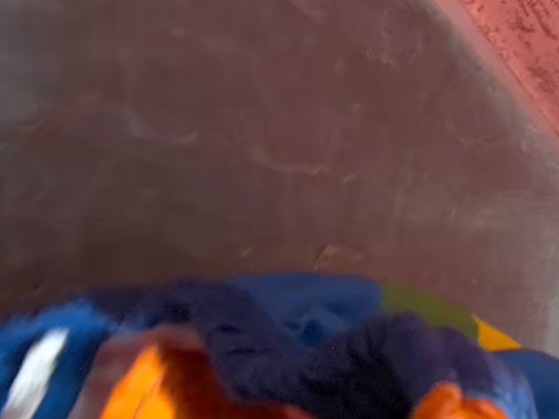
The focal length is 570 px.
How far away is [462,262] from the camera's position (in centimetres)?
41.0

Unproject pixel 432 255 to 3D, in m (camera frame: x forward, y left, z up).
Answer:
(0.379, -0.103, -0.030)

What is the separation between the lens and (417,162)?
35.7 cm

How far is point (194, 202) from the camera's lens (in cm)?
25.6

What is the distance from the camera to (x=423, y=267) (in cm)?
37.5

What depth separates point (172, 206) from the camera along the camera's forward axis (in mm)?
249

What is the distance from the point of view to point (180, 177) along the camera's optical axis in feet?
0.82

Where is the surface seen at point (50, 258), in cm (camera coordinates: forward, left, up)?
(22.3, 6.9, -1.3)

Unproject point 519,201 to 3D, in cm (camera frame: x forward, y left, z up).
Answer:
(46.7, -20.6, 0.5)

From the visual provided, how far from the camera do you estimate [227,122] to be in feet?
0.86

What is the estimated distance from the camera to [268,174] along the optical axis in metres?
0.28

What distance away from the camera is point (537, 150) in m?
0.48

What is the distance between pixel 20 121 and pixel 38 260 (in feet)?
0.14
